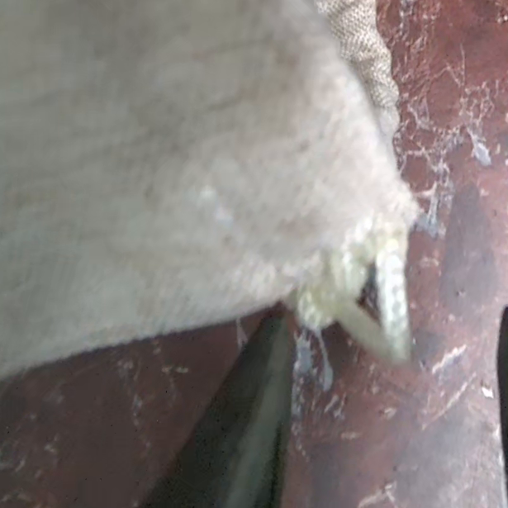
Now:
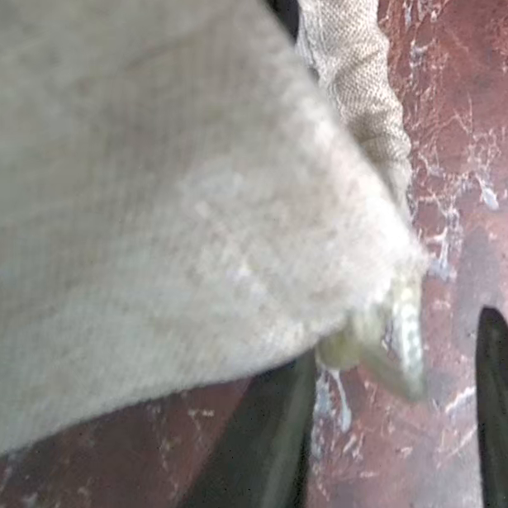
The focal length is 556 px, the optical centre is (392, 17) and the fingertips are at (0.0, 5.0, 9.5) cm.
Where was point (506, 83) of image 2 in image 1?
[501, 35]
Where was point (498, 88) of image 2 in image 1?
[492, 40]
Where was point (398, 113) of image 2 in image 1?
[386, 61]
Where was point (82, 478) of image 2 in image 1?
[48, 435]
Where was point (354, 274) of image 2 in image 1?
[329, 202]
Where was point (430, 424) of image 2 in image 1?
[416, 384]
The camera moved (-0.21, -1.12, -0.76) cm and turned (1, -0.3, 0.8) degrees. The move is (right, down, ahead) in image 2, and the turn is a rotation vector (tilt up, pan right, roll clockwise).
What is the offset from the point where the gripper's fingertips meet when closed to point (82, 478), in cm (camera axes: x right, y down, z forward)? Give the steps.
Same point in image 1: (48, 435)
Lens distortion: small
With the camera's turn undone = (48, 435) rotated by (-1, 0.3, -0.8) degrees = (53, 454)
Disparity in x = 53 - 82 = -29 px
Pixels from centre = 53 - 392 = -339 px
Depth = (focal length * move right - pixels from centre * move ahead) / disparity = (556 * (-0.21) - (-339) * (-0.76)) / (-29) = (-116.76 - 257.64) / (-29) = -374.4 / (-29) = 12.9 cm
Right of the camera: about -7.2 cm
Down from the camera: about 10.0 cm
From the fingertips = (right, down, depth) - fingertips = (-7.2, 10.0, 12.9) - (0.0, 5.0, 9.5) = (-7.2, 5.0, 3.4) cm
Is that point where the fingertips would close? no
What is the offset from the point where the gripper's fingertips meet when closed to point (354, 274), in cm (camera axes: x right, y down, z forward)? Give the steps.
Same point in image 1: (329, 202)
Lens distortion: small
With the camera's turn undone = (329, 202) rotated by (-1, 0.3, -0.8) degrees = (334, 214)
Disparity in y = 214 - 274 = -60 px
Pixels from centre = 214 - 17 = 197 px
Depth = (focal length * move down - pixels from centre * move ahead) / disparity = (556 * (-1.12) - 197 * (-0.76)) / (-60) = (-622.72 - (-149.72)) / (-60) = -473 / (-60) = 7.9 cm
Right of the camera: about -0.5 cm
Down from the camera: about 3.4 cm
From the fingertips = (right, down, depth) - fingertips = (-0.5, 3.4, 7.9) - (0.0, 5.0, 9.5) = (-0.5, -1.6, -1.6) cm
Is that point where the fingertips would close? no
